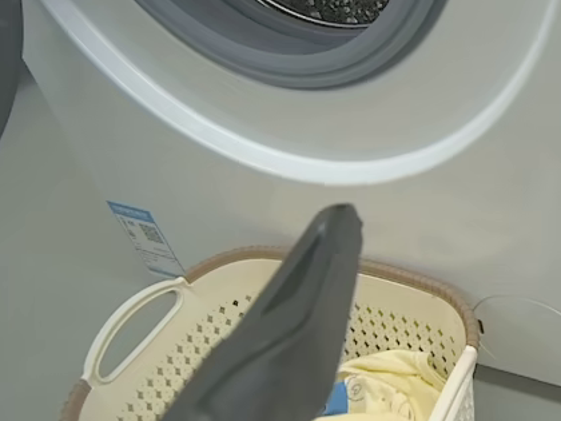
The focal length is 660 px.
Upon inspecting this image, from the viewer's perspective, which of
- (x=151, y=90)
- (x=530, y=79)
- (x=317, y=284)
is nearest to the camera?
(x=317, y=284)

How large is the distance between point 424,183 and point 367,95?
0.246ft

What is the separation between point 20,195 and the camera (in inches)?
43.76

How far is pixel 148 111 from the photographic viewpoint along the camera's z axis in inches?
24.14

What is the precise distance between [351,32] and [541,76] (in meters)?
0.163

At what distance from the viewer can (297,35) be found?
0.505m

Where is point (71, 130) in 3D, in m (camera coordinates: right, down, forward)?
(-0.190, -0.079, 0.714)

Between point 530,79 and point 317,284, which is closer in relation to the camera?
point 317,284

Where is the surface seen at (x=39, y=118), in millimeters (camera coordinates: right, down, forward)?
(-399, -165, 1307)

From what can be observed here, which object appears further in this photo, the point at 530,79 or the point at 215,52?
the point at 215,52

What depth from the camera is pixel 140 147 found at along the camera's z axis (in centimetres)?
66.3

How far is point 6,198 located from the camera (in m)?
1.117

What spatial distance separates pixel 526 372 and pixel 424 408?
0.093m

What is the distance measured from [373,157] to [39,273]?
1.859 feet

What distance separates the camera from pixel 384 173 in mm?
498

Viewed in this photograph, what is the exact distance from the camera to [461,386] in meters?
0.433

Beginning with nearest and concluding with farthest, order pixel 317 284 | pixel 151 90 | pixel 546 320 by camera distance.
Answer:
1. pixel 317 284
2. pixel 546 320
3. pixel 151 90

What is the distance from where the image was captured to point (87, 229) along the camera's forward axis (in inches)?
39.04

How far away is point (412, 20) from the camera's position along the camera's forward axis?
0.403 m

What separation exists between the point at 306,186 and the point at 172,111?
13.7cm

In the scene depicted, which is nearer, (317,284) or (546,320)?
(317,284)

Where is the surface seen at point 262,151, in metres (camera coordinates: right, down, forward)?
(-0.014, -0.049, 0.581)

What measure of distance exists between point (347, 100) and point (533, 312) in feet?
0.704
